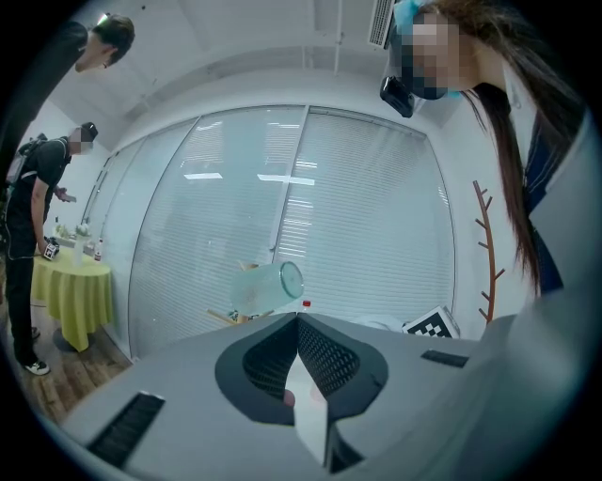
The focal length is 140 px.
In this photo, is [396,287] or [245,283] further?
[396,287]

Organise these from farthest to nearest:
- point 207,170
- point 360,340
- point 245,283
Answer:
point 207,170, point 245,283, point 360,340

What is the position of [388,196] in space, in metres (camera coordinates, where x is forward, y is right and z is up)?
(0.726, 0.505, 0.247)

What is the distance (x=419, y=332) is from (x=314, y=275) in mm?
524

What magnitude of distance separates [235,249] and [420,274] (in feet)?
3.243

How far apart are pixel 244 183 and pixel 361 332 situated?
2.871 feet

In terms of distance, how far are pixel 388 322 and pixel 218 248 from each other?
856 millimetres

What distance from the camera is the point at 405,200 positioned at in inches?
28.31

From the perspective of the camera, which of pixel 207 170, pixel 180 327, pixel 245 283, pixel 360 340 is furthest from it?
pixel 207 170

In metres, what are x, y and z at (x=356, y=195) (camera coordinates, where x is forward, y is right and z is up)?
(0.733, 0.300, 0.240)

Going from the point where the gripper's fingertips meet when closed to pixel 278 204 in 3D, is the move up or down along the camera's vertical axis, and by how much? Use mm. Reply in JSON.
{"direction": "up", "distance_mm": 237}

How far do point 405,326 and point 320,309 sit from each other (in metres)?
0.505

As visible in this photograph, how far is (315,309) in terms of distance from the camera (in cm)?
61.9

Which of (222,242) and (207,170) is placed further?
(207,170)

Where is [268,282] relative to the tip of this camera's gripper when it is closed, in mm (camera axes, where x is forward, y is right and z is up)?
(71, -51, -3)

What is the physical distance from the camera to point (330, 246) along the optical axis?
678 millimetres

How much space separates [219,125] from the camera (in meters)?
0.931

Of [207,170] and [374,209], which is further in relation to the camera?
[207,170]

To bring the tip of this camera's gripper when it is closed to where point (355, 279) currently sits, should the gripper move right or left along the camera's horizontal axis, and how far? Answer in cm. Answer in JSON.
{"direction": "right", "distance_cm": 24.7}

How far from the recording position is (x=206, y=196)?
0.761 m

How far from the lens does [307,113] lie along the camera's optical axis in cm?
89.8

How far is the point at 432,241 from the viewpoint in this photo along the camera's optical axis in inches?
26.00

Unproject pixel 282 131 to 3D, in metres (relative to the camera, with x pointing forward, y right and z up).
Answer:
(0.861, -0.131, 0.763)

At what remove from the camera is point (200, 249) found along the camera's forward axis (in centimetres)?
68.8

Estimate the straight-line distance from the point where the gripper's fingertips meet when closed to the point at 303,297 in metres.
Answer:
0.567

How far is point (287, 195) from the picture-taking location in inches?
29.27

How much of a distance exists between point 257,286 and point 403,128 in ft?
5.089
